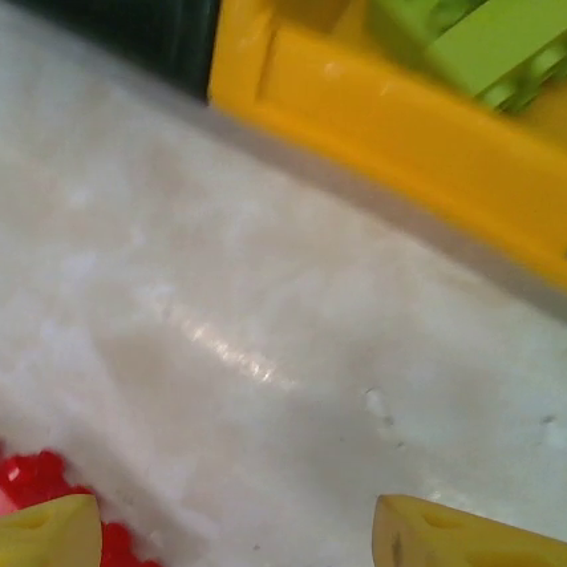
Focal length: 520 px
Q: Assume the lime green lego near (494,49) stays where it is. Does the gripper need to move right to align with it?
A: Yes
Q: With a forward move of 20 cm, do the fingertips end up short of where they'd be level with the lime green lego near (494,49)?
A: No
Q: Which vertical direction in the frame moves the gripper toward the lime green lego near (494,49)?
A: Up
